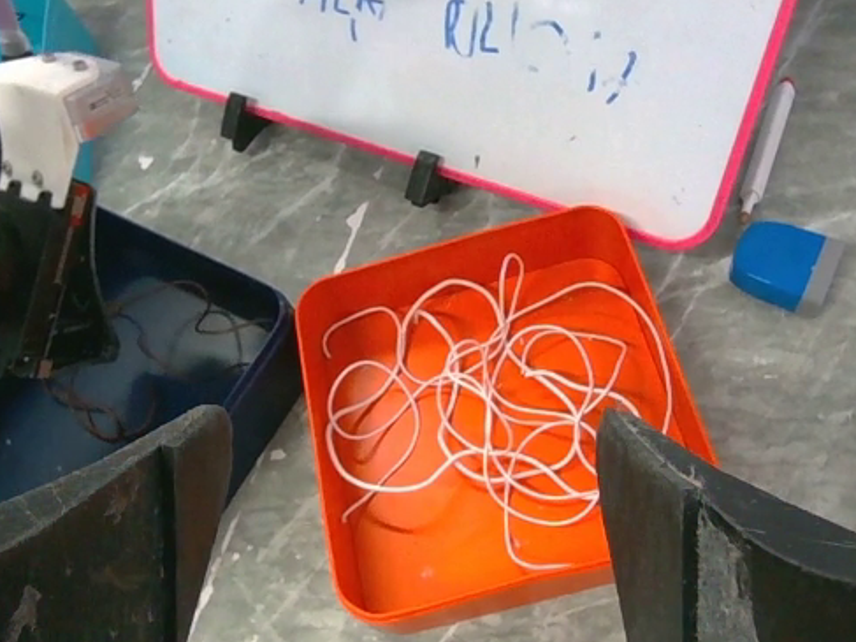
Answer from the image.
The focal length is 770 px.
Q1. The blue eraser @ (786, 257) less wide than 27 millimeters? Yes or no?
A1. No

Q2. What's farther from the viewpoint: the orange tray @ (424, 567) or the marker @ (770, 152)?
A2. The marker

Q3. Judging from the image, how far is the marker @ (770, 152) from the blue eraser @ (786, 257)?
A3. About 84 millimeters

